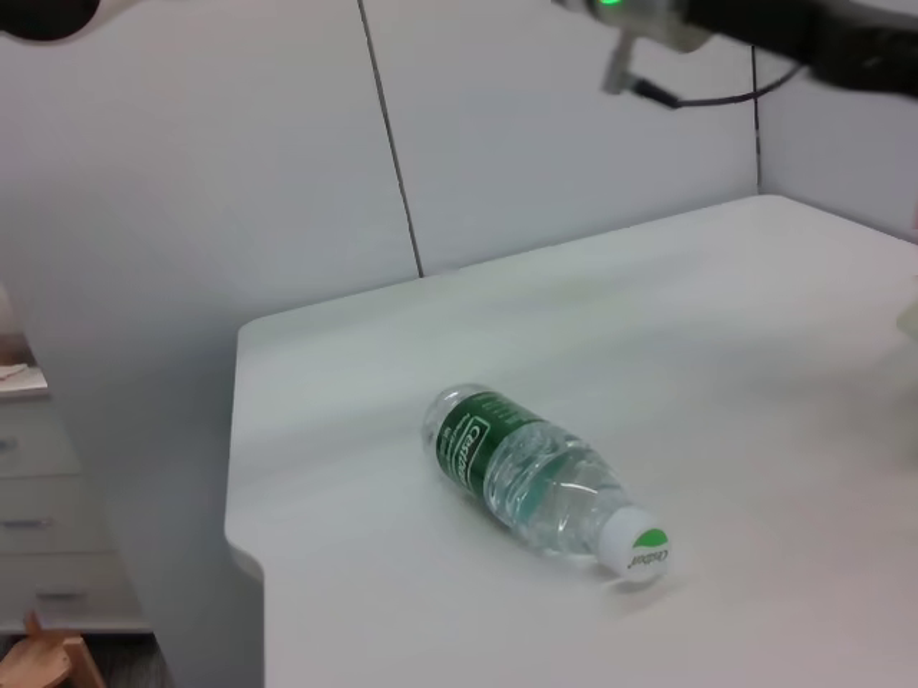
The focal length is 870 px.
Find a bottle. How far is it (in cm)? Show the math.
Pixel: (541, 483)
Edge pixels: (511, 530), (584, 443)
Size in pixels = √((584 - 511)² + (530 - 443)²) = 114 px
Physical size ≈ 6.1 cm
Distance from the camera = focal length · physical size / size in pixels = 870 · 6.1 / 114 = 46.6 cm
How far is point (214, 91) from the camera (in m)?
0.809
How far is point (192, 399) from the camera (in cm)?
92.3
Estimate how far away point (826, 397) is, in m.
0.561
